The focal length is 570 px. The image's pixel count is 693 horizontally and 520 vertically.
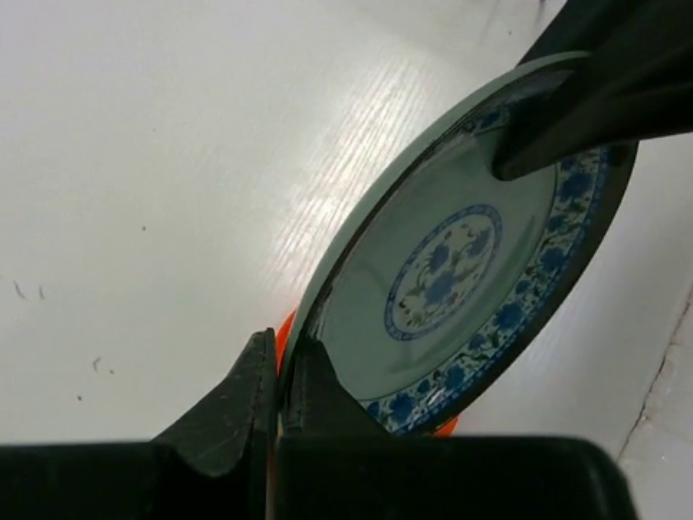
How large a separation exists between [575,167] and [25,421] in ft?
1.348

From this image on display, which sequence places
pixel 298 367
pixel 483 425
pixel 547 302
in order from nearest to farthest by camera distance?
pixel 298 367 → pixel 547 302 → pixel 483 425

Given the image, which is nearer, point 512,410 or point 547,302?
point 547,302

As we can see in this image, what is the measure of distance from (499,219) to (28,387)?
380 millimetres

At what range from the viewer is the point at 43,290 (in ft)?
1.380

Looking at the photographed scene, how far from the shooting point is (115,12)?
18.10 inches

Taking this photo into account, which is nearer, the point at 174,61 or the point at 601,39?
the point at 601,39

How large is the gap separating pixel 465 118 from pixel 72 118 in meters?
0.402

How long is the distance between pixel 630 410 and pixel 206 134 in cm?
40.7

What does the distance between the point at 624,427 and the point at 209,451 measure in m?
0.463

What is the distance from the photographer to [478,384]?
22.9 cm

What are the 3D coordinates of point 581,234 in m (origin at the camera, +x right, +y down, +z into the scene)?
(0.086, -0.009, 0.210)

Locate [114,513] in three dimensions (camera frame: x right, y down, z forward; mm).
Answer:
(-13, 15, 31)

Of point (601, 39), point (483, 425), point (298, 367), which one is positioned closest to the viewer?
point (298, 367)

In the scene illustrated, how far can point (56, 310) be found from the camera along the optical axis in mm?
419

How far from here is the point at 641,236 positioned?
1.575 feet

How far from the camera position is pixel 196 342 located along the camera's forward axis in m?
0.427

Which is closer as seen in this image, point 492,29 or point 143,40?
point 143,40

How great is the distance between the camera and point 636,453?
17.61 inches

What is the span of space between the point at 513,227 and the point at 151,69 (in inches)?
14.39

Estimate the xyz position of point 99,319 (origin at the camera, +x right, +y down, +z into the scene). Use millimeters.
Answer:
(-190, 46, 422)

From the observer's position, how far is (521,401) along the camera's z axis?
44.8 cm

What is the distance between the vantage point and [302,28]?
47.5 cm
